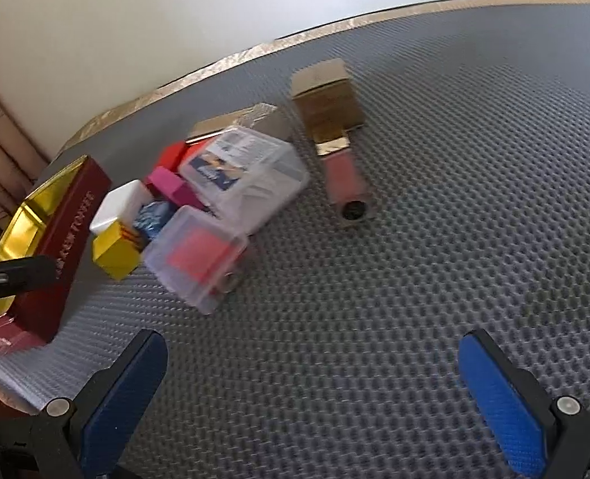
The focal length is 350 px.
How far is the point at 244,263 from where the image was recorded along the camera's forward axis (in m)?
0.214

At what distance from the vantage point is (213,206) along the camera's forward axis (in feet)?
0.750

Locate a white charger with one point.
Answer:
[118, 203]

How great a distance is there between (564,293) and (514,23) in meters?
0.356

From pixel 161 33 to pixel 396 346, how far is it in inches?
25.80

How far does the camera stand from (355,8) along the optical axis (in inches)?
18.21

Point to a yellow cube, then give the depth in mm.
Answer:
(115, 249), 249 mm

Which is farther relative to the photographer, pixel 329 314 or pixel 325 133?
pixel 325 133

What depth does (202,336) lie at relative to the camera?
0.198 meters

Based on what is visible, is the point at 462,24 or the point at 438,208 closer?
the point at 438,208

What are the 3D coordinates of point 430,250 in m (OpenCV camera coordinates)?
(0.073, 0.006, 0.178)

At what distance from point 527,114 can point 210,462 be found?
0.312m

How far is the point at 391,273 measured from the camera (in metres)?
0.179

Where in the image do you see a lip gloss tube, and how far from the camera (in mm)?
(346, 182), 205 mm

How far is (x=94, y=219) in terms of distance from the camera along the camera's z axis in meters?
0.285

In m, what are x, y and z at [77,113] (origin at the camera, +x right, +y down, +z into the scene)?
(-0.525, -0.292, 0.669)

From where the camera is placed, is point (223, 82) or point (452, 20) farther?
point (223, 82)

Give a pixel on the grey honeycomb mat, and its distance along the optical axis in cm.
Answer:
(511,186), 18.0 cm

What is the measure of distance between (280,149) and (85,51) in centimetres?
63.7

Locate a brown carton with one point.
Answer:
[326, 103]

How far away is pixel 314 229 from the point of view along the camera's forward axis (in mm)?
215

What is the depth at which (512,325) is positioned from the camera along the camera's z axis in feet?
0.449
